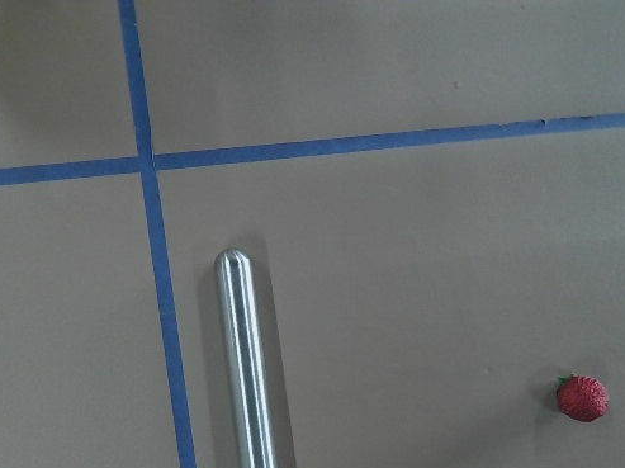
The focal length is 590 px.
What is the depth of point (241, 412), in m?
0.36
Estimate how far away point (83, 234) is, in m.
0.36
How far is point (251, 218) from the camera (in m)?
0.37
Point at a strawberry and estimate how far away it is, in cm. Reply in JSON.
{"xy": [582, 396], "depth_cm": 38.2}
